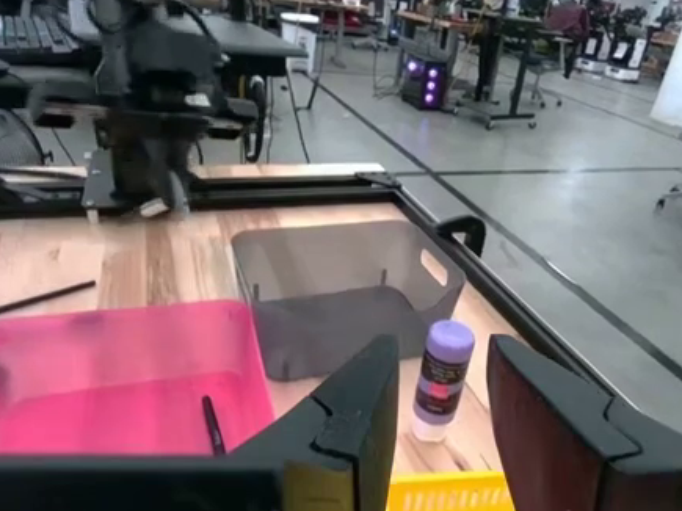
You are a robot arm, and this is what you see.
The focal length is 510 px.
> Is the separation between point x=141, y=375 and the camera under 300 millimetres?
Nope.
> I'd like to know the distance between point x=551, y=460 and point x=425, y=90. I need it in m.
Just about 5.322 metres.
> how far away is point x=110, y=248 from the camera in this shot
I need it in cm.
About 61.7 centimetres.
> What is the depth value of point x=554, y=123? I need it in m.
That's 5.186 metres.
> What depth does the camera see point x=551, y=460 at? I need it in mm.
68 millimetres or so.
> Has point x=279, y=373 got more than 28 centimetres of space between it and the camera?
Yep.
